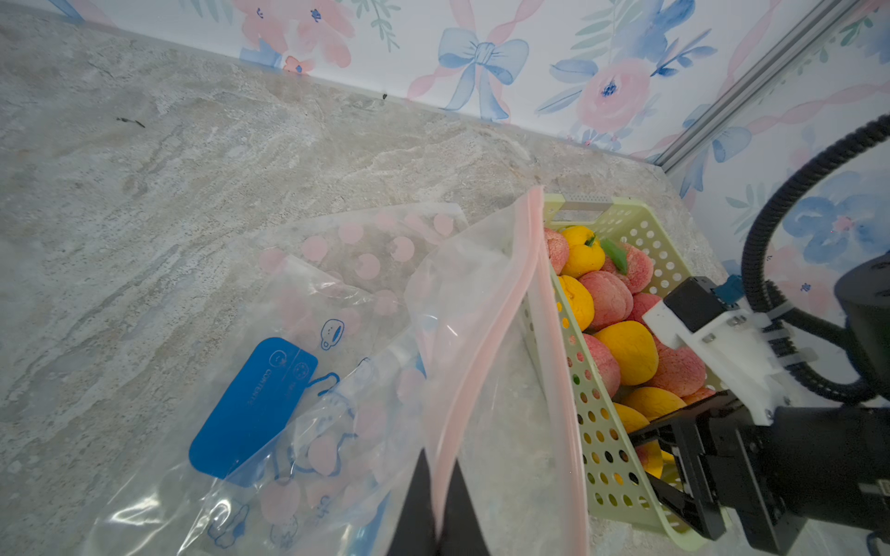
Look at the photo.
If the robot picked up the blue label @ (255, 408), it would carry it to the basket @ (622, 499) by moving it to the right in the frame.
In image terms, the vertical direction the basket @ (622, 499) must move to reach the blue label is up.
